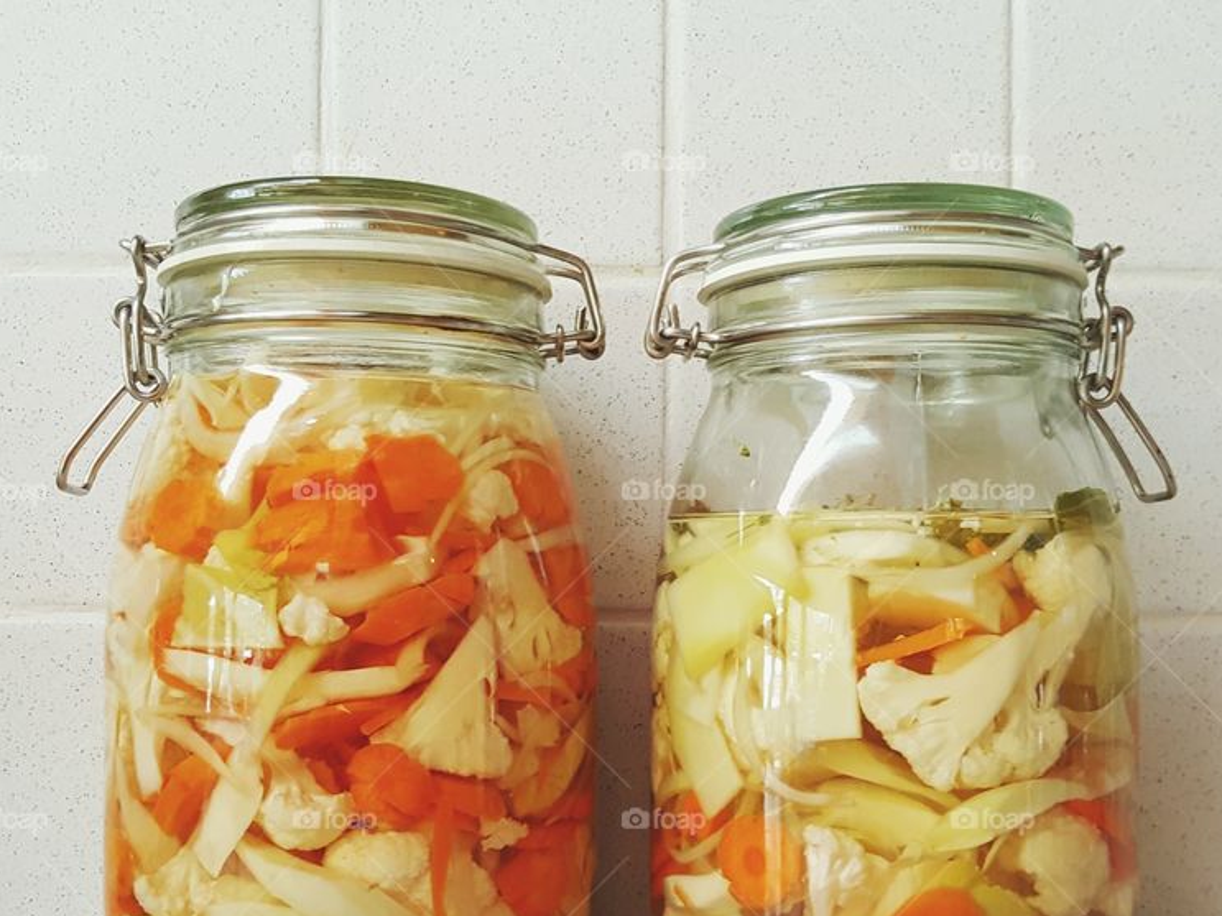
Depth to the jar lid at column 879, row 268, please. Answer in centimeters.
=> approximately 48.6 cm
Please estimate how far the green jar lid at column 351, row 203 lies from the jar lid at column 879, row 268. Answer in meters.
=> approximately 0.136 m
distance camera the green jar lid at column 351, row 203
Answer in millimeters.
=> approximately 480 mm
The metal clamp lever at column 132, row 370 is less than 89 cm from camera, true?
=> yes
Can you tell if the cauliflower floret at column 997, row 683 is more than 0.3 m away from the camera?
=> yes
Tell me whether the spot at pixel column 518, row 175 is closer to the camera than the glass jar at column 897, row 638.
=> no
